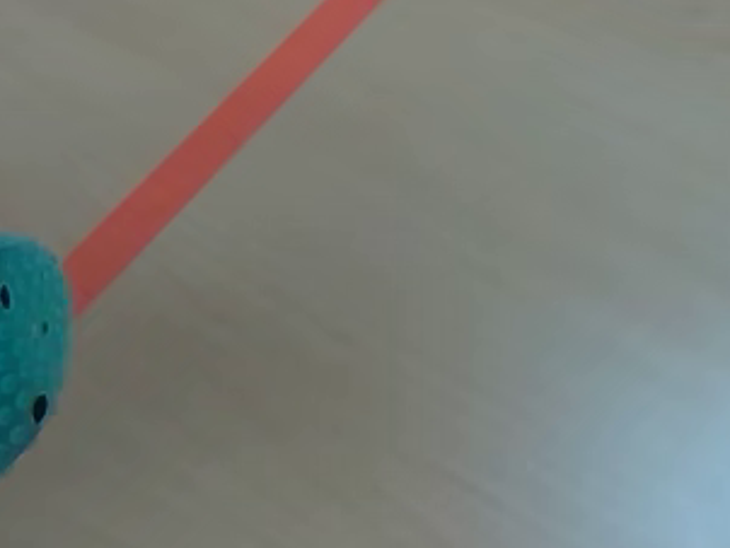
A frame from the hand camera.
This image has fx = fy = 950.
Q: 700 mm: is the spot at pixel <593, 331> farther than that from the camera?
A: nope
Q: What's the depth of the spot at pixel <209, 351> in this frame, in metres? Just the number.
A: 0.335
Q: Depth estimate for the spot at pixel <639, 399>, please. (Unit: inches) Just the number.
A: 12.3
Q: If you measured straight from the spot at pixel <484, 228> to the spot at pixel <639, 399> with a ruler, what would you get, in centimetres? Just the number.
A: 8.6
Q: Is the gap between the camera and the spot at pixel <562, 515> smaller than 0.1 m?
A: nope
